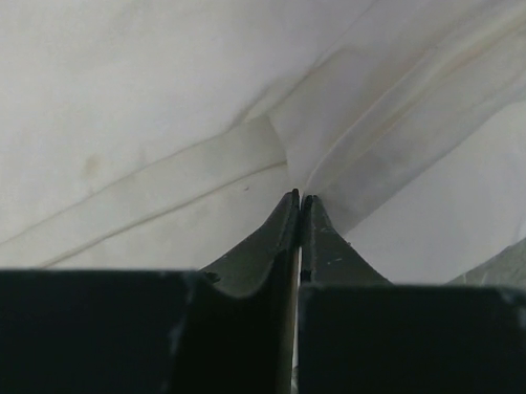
What forward advance puts the fingertips level with the white cloth at [345, 42]?
[a] 6.7 cm [b] 3.1 cm [c] 4.6 cm [d] 9.8 cm
Answer: a
Is the white cloth at [345, 42] further left than the gripper is?
[a] Yes [b] No
Answer: b
